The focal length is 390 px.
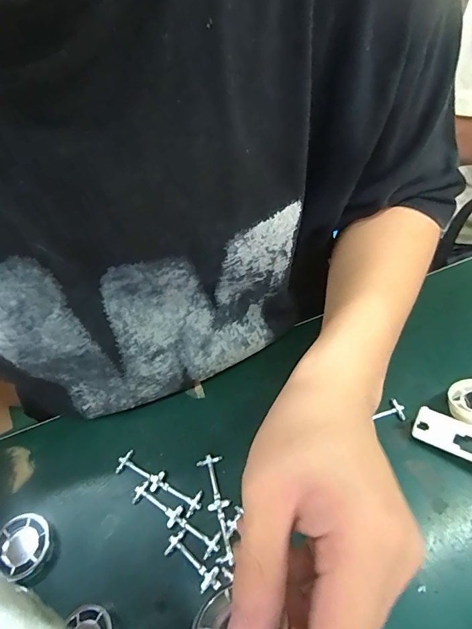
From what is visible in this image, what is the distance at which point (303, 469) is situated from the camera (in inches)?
6.29

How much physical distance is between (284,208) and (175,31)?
117 millimetres

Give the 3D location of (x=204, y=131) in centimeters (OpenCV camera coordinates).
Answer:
(-1.6, -9.1, 19.4)

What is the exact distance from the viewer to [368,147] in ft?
0.783

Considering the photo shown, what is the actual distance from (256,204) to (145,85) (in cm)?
9.3

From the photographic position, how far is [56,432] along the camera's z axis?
317 millimetres

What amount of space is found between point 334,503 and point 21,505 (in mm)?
250

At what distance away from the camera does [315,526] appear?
14.9 centimetres

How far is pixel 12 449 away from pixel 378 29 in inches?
14.70

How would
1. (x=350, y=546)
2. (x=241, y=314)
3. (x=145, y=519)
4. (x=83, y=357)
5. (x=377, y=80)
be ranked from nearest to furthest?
(x=350, y=546)
(x=377, y=80)
(x=83, y=357)
(x=145, y=519)
(x=241, y=314)

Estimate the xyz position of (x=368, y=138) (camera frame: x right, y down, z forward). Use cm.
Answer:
(8.0, -10.6, 23.4)

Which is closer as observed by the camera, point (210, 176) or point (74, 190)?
point (74, 190)

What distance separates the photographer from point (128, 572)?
0.257 meters

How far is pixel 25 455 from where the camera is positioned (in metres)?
0.310

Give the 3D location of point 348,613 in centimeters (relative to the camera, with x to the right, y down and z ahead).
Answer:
(3.8, 10.0, 13.0)

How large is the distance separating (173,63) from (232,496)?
26.5 centimetres

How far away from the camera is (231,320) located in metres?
0.326

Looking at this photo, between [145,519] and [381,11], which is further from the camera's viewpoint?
[145,519]

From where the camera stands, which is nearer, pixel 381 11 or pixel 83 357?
pixel 381 11

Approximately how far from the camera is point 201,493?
0.280 m

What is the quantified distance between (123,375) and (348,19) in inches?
9.63

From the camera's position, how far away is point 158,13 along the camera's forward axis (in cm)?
15.7

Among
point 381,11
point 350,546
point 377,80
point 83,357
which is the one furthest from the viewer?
point 83,357
